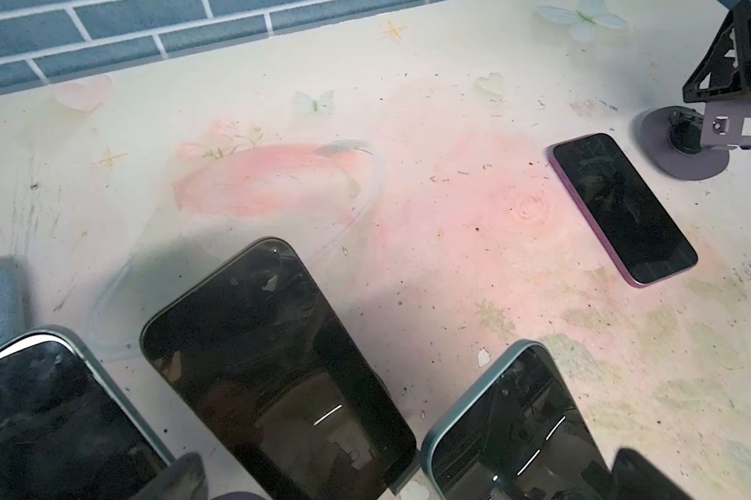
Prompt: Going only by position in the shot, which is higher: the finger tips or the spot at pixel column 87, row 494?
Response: The finger tips

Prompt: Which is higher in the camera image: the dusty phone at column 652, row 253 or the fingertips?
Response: The dusty phone at column 652, row 253

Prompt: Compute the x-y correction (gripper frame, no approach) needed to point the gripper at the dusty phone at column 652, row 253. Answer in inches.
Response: 8.6 inches to the right / 3.3 inches down

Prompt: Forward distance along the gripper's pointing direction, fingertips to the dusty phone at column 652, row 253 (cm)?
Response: Approx. 24.2 centimetres

